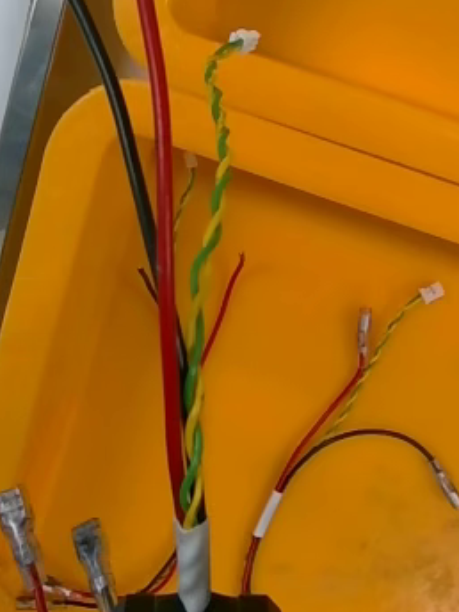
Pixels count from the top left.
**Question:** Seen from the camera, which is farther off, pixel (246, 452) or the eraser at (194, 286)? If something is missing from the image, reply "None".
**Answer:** None

**Question:** Find which of pixel (411, 116) and pixel (171, 584) lies farther from the camera.
**Answer:** pixel (171, 584)

**Question:** Locate any tray and estimate the distance from the camera (cm). If something is missing from the image, reply "None".
**Answer:** (4, 189), 24.0 centimetres

